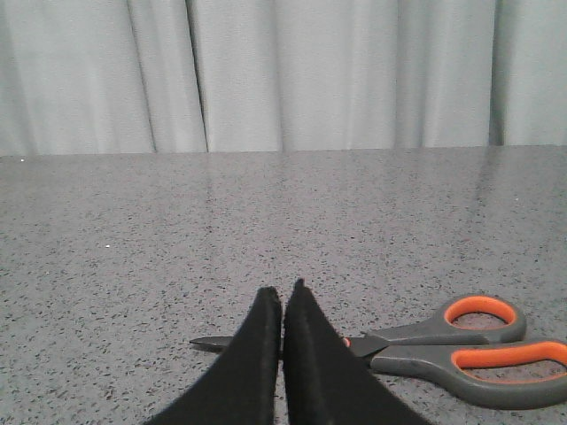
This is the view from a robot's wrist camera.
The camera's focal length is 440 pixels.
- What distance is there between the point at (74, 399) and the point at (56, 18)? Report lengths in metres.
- 0.481 metres
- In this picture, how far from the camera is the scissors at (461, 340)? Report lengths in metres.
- 0.234 metres
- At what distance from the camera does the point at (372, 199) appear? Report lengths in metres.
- 0.441 metres
